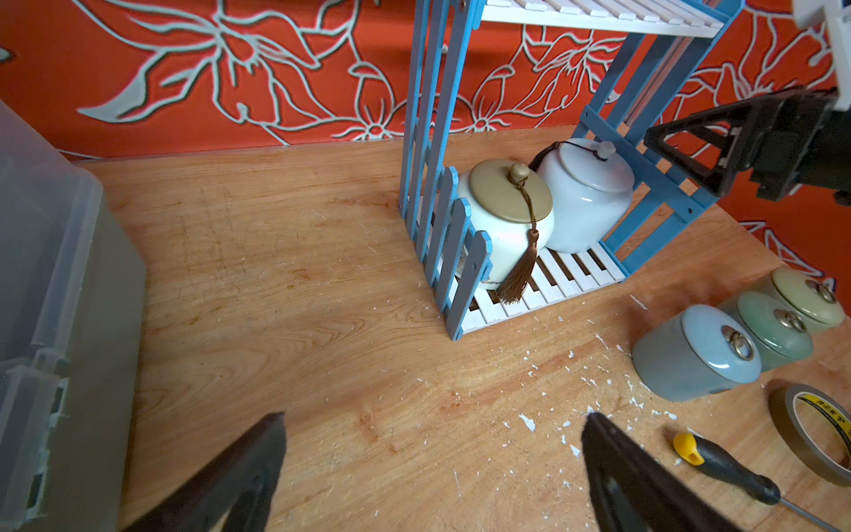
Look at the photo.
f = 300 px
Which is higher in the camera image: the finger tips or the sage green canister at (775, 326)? The sage green canister at (775, 326)
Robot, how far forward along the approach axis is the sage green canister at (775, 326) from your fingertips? Approximately 198 mm
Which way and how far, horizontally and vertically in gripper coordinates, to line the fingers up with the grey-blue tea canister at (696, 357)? Right 271 mm, then down 135 mm
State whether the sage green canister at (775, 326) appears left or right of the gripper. Right
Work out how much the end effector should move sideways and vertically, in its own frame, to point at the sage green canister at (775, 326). Right 382 mm, then down 124 mm
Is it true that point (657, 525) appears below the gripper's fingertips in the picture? Yes
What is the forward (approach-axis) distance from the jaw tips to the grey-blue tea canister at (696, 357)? Approximately 165 mm
